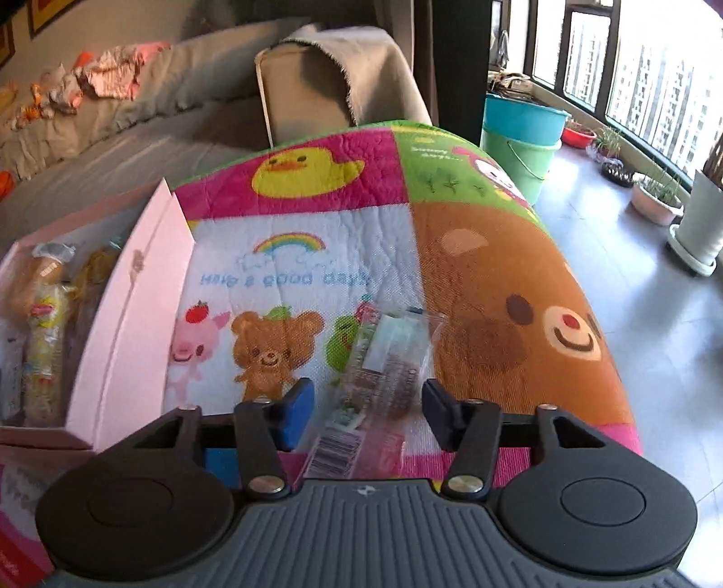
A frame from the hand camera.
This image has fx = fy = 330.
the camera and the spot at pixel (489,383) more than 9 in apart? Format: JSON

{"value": false}

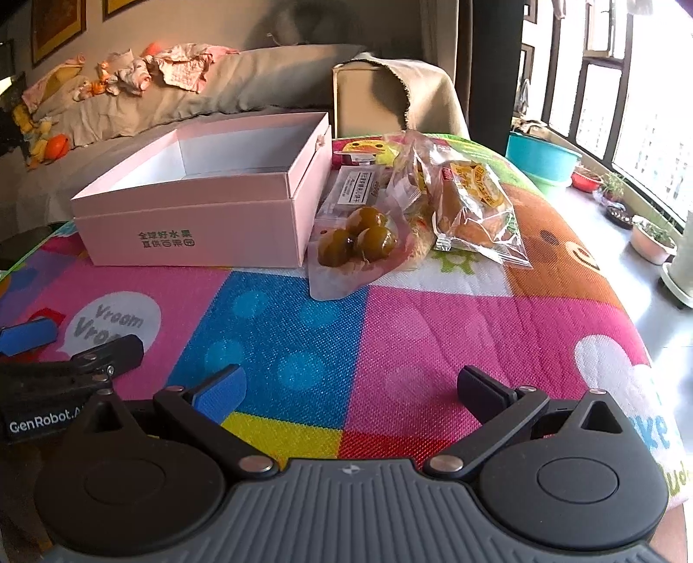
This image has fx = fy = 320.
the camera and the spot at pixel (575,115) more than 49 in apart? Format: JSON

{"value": true}

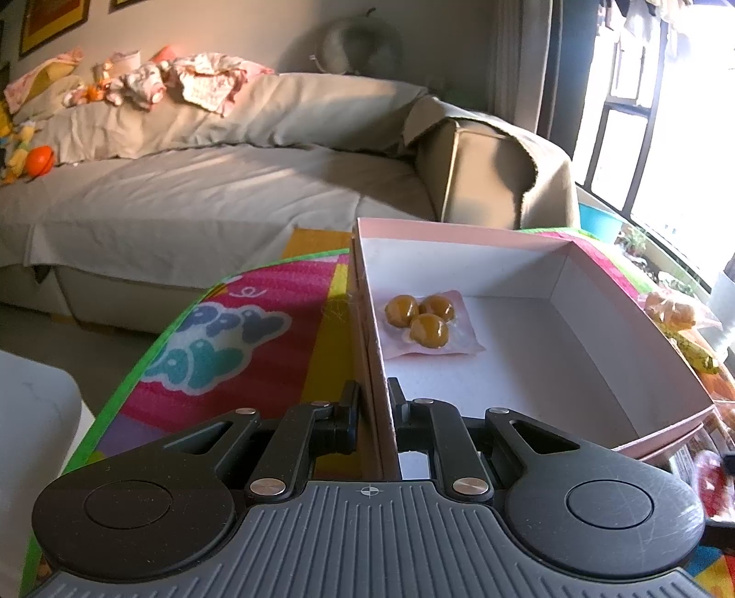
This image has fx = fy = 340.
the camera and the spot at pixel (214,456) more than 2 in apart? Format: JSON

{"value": true}

